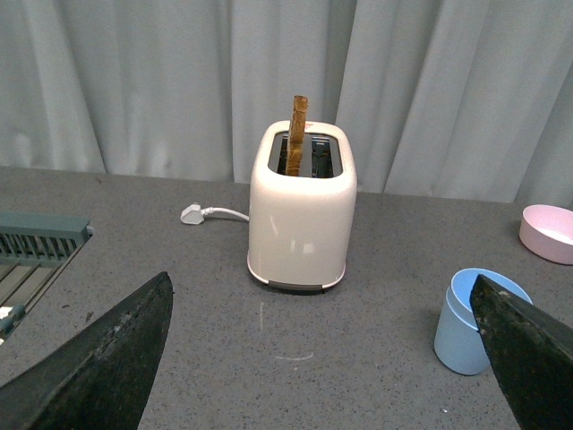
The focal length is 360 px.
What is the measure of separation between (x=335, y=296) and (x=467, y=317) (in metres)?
0.171

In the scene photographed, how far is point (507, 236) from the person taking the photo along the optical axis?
0.627 metres

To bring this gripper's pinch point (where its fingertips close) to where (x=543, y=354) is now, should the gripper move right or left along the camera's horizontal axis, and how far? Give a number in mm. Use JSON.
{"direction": "right", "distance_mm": 45}

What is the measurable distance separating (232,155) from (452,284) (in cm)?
48.1

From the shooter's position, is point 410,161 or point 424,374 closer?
point 424,374

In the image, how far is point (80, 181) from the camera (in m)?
0.708

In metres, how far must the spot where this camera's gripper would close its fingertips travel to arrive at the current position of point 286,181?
0.308

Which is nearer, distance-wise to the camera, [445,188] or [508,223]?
[508,223]

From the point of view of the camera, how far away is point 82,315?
0.433 metres

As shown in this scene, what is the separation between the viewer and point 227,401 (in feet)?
1.164

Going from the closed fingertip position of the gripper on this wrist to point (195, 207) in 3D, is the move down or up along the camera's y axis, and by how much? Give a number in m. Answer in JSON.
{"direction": "up", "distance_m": 0.043}

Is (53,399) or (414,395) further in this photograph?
(414,395)

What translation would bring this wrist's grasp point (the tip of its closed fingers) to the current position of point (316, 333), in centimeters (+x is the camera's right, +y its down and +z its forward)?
(2.8, 11.5, 32.9)

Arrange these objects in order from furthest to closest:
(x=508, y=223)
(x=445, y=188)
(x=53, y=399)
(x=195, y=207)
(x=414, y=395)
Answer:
(x=445, y=188), (x=508, y=223), (x=195, y=207), (x=414, y=395), (x=53, y=399)

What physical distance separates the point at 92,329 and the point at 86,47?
2.309 feet

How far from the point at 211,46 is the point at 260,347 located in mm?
490

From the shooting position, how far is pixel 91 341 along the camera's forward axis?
70 mm

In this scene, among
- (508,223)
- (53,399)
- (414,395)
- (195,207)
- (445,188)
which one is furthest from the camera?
(445,188)

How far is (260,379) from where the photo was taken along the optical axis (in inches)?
14.84

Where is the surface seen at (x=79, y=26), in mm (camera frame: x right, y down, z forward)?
(-350, -328, 599)

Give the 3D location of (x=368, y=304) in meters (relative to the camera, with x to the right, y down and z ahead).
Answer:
(0.109, 0.111, 0.474)

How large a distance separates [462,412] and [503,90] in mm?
512

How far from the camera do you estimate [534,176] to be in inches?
27.46

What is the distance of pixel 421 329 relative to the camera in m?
0.445

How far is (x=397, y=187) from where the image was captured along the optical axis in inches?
28.09

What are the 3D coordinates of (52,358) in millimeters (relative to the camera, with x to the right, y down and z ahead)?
(-44, 26, 66)

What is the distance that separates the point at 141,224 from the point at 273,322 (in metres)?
0.299
